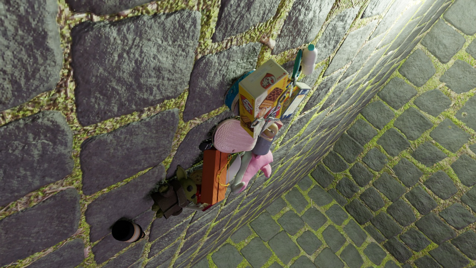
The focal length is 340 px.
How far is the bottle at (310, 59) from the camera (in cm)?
107.2
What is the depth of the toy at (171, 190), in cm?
105.0
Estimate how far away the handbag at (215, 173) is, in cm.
111.0
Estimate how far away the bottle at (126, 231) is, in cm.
107.8
